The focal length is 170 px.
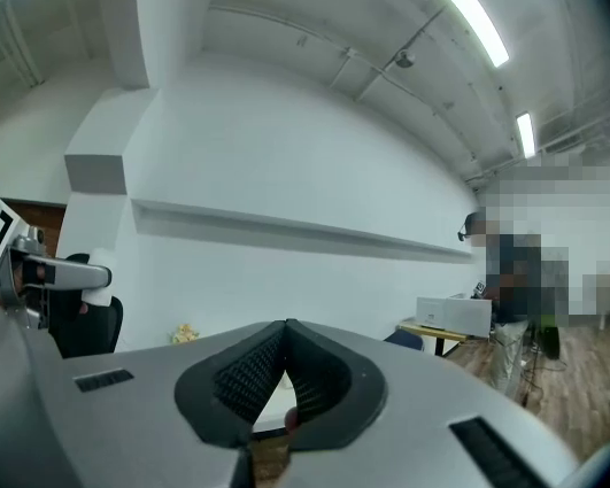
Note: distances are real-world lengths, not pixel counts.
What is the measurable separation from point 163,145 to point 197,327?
3.421ft

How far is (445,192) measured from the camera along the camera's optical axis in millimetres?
2158

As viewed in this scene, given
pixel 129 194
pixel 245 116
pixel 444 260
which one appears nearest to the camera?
pixel 129 194

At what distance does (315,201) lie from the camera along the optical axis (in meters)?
1.067

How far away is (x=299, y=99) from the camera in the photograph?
3.963ft

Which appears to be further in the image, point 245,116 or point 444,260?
point 444,260

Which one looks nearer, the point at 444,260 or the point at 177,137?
the point at 177,137

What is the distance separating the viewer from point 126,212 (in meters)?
0.596

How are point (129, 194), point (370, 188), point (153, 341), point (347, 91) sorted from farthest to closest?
point (347, 91), point (370, 188), point (153, 341), point (129, 194)

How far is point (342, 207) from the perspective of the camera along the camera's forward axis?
1.161 metres

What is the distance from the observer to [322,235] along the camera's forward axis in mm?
1243

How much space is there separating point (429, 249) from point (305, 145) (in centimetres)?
183.4

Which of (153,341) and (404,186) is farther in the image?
(404,186)

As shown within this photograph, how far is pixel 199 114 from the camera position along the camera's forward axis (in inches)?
31.92

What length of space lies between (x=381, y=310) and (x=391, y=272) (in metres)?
0.348

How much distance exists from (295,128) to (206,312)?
4.451ft

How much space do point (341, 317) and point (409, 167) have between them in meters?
1.765

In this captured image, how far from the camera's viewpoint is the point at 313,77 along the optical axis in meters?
1.370

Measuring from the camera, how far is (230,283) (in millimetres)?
920

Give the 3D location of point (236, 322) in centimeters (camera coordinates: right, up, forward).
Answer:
(-38.2, -44.9, 89.6)

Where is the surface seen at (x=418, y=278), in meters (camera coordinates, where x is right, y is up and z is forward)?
(1.223, -0.374, 1.714)

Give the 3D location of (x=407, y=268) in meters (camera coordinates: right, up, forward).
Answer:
(1.027, -0.246, 1.640)

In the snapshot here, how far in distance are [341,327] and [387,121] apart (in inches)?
92.52
